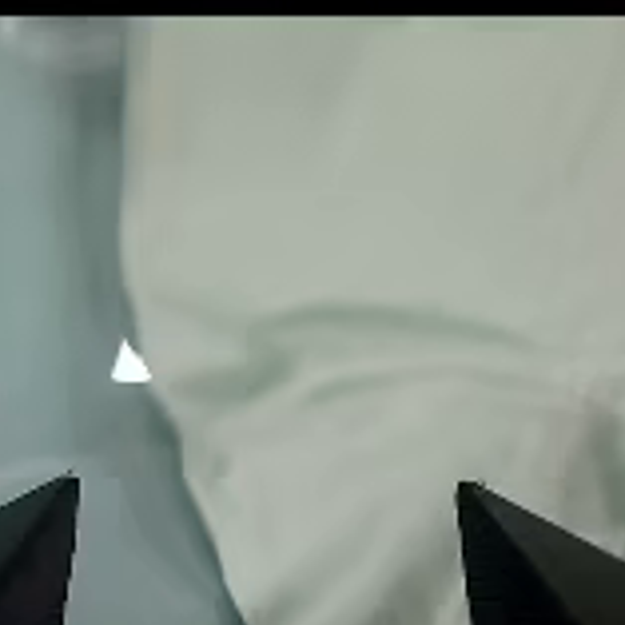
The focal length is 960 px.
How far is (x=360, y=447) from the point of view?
0.997 feet

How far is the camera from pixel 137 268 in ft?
0.744

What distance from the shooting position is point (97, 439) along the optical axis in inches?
10.06

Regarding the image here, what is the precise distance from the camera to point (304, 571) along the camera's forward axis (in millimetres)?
326

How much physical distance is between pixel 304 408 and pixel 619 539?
21.3 centimetres

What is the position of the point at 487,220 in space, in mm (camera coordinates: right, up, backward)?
(49, 26, -274)

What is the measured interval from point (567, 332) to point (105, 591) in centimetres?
17.1

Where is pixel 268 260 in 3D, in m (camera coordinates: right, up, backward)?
(-0.011, 0.013, -0.245)

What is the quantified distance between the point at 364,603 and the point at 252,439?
4.50 inches

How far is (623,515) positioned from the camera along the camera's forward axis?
16.31 inches

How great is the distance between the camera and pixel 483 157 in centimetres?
26.0

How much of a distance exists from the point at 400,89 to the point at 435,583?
0.702 feet

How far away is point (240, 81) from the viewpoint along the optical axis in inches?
8.42

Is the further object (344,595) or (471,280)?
(344,595)

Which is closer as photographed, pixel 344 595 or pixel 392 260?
pixel 392 260

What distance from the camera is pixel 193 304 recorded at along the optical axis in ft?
0.789

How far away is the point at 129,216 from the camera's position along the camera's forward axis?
0.717 ft

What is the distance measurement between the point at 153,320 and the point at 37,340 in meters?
0.029

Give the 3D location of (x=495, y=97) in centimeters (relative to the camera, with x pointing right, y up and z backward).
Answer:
(4.7, 5.5, -25.0)

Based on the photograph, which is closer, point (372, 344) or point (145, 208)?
point (145, 208)

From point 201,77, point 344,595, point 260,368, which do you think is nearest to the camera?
point 201,77

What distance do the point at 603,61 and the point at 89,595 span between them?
0.213 metres

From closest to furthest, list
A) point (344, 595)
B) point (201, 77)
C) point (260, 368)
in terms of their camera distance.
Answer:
point (201, 77)
point (260, 368)
point (344, 595)
